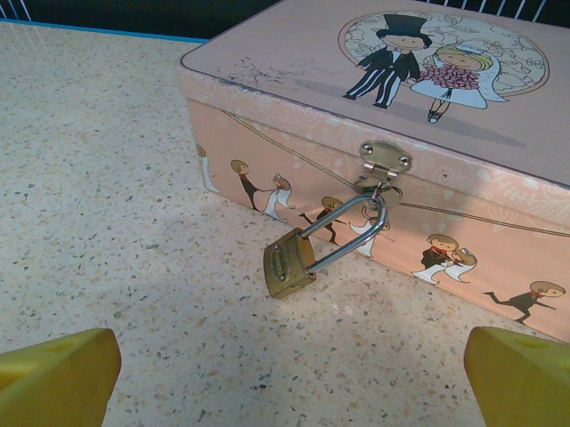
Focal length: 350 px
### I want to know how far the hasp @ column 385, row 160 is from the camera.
The hasp @ column 385, row 160 sits about 148 millimetres away.

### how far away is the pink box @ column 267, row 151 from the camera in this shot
The camera is 182 millimetres from the pink box @ column 267, row 151.

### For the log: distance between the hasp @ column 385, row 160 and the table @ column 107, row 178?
They're about 193 millimetres apart.

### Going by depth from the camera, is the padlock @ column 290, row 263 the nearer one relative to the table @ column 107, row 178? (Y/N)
Y

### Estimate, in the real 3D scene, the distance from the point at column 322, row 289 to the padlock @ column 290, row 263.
About 27 millimetres.

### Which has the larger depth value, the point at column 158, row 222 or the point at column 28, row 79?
The point at column 28, row 79 is more distant.

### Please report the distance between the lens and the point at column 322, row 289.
Somewhere near 189 millimetres.

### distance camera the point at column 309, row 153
About 168 millimetres.

